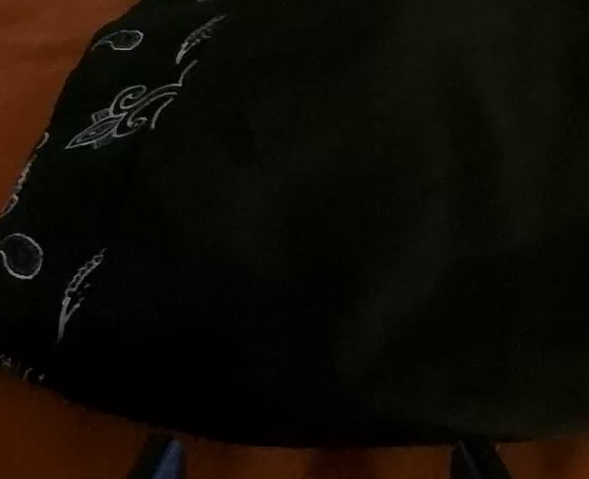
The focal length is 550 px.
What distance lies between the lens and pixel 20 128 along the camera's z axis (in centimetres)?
31.2

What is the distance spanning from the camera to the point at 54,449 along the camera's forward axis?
196 millimetres

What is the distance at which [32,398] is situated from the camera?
0.695ft

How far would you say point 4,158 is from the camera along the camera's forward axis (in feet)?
0.989

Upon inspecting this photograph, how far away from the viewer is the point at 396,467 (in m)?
0.161

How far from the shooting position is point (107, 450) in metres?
0.190

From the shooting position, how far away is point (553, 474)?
14.5 centimetres

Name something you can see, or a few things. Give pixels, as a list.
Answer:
- folded garment [392, 199]

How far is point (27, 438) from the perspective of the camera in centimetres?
20.2
